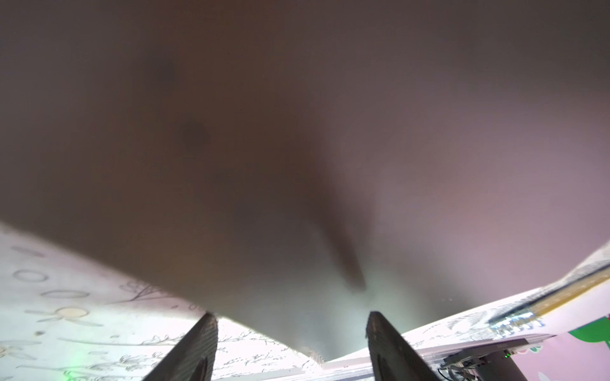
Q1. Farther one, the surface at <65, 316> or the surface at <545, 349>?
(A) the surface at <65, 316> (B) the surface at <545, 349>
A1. B

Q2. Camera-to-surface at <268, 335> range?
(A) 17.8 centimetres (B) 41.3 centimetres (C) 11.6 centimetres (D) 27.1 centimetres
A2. C

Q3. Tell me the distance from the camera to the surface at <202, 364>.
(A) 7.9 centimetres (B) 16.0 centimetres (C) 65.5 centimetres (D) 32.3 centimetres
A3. A

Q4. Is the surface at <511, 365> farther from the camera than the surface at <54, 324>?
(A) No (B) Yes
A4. B

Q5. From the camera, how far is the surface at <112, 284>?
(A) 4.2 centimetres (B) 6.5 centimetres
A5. B

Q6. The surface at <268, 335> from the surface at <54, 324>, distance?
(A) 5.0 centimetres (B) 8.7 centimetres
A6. B

